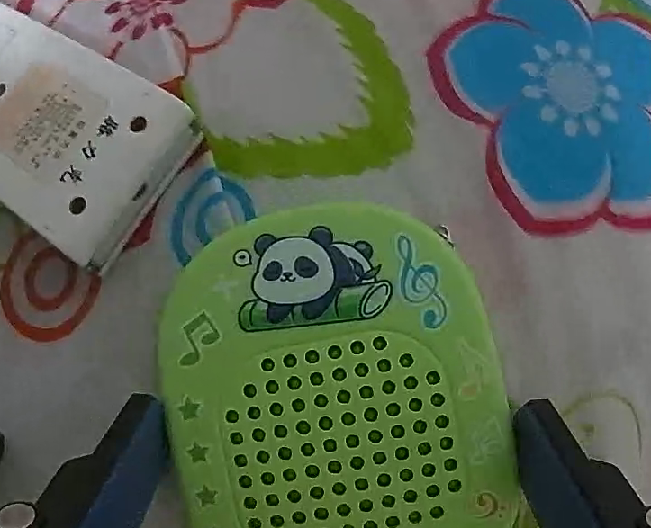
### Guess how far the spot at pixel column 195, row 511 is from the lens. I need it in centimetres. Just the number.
10.8

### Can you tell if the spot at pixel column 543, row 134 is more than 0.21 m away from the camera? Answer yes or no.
No.

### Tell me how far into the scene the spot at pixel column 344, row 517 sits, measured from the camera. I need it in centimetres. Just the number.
10.7

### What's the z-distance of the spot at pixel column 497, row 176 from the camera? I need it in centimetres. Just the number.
13.3

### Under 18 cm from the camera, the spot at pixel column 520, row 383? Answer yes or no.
Yes.

